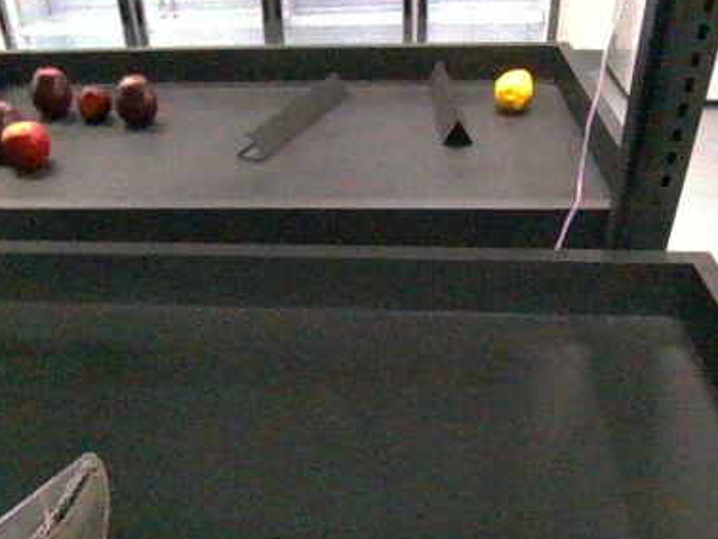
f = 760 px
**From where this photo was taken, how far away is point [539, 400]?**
0.736 meters.

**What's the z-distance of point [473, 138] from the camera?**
1.290 meters.

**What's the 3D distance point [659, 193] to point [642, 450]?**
0.298 meters.

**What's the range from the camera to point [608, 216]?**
0.906 meters.

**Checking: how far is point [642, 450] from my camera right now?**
0.673 meters.

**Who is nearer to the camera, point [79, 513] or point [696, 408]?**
Point [79, 513].

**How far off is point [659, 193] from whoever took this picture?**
0.828 meters.

